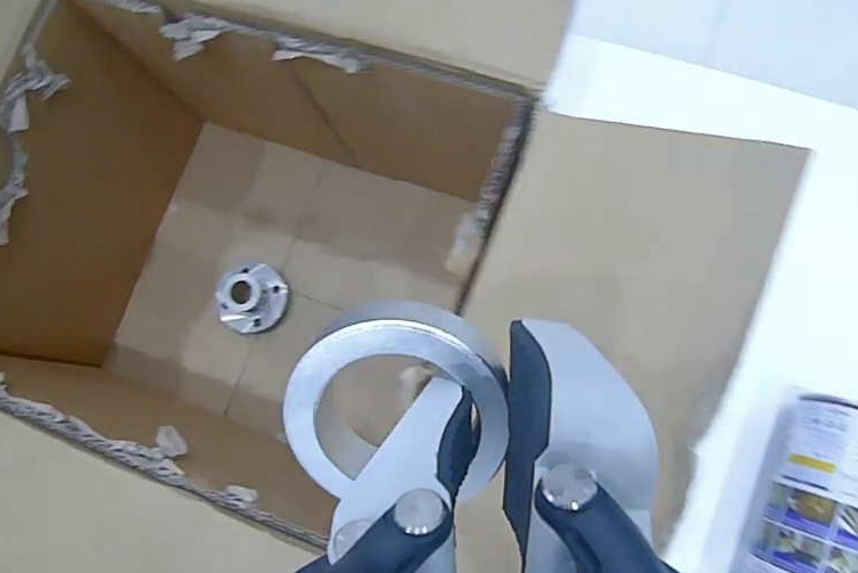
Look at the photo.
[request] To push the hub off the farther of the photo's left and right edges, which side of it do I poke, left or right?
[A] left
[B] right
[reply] A
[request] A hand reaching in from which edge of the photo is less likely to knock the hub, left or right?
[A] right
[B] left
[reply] A
